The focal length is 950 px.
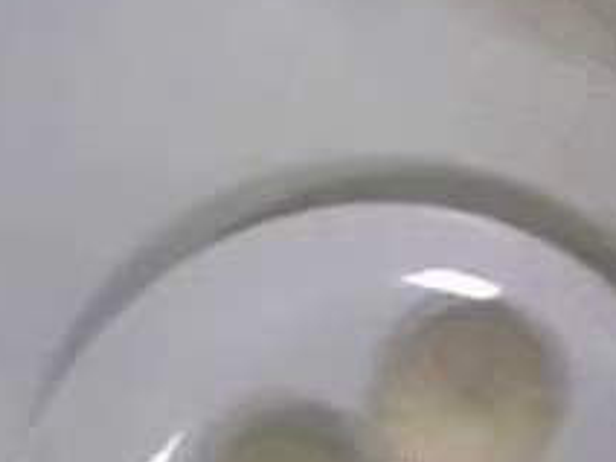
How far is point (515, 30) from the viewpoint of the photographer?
43.2 centimetres

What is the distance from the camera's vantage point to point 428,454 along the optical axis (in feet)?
1.337

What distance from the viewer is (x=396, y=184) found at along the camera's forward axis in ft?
1.399

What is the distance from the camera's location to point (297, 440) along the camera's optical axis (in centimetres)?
41.1

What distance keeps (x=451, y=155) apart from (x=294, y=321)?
3.96 inches

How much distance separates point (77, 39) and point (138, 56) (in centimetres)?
2.6

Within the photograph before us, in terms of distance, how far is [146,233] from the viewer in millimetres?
430

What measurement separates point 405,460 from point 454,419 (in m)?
0.027

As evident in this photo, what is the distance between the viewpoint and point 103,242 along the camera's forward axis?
1.415ft

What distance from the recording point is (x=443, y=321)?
1.343 ft

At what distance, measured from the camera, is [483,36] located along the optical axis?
43.2 cm

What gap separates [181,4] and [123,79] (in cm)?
4.1

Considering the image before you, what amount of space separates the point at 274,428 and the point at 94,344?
3.08 inches

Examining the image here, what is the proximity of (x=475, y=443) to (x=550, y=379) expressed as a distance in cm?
4.3

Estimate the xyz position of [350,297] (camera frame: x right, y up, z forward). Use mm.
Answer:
(19, -28, 409)

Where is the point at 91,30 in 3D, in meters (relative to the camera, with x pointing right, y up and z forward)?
(-0.087, 0.085, 0.442)

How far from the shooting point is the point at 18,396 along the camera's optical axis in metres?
0.426

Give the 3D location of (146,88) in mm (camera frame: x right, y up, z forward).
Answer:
(-65, 60, 438)
